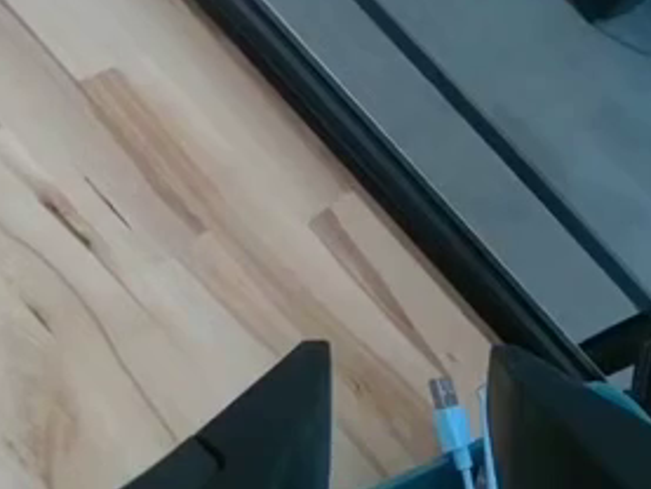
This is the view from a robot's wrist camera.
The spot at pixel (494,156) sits 1884 mm from the camera.
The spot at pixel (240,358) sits 318 mm from the camera.
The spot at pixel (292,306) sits 344 mm from the camera.
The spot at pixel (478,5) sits 2244 mm from the camera.
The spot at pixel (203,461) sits 70 mm from the camera.
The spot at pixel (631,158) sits 2134 mm from the camera.
